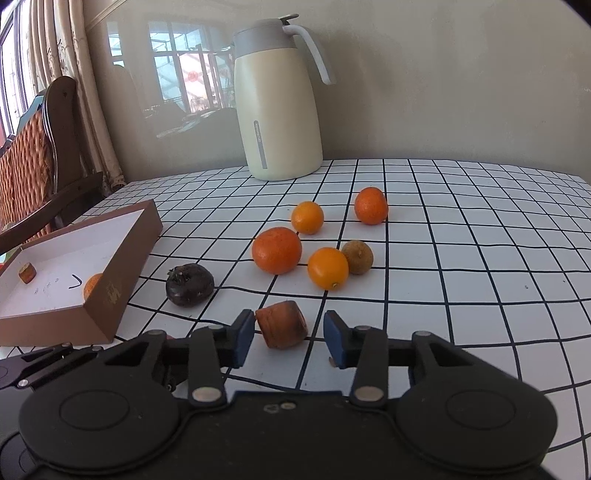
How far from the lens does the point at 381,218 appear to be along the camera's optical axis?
26.6 centimetres

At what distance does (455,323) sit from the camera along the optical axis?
158 mm

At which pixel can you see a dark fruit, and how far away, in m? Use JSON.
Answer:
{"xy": [189, 284], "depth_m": 0.209}

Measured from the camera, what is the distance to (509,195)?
0.286 metres

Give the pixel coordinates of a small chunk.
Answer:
[27, 272]

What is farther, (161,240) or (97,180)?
(97,180)

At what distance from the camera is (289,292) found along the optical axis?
217mm

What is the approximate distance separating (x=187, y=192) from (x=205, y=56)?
0.306m

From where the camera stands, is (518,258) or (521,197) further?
(521,197)

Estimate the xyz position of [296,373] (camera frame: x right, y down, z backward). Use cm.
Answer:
(0.4, 7.3, -15.4)

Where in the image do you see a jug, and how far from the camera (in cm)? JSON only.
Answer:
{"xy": [279, 111], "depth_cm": 37.0}

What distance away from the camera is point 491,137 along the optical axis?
1.255ft

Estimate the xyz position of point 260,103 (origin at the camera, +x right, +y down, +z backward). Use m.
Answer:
(-0.043, -0.218, -0.366)

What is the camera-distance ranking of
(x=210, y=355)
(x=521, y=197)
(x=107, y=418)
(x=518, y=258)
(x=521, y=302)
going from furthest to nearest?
(x=521, y=197), (x=518, y=258), (x=521, y=302), (x=210, y=355), (x=107, y=418)

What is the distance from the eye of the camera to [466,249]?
0.217m

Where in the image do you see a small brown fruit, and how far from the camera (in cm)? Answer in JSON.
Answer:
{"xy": [357, 257], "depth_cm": 20.8}

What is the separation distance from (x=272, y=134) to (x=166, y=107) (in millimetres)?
360

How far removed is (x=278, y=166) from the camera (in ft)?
1.357

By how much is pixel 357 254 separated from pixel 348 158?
35.1 centimetres

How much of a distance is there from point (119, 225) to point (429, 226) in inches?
15.73

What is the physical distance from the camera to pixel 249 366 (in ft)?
0.535

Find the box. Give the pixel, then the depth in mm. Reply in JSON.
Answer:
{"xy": [111, 295], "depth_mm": 205}
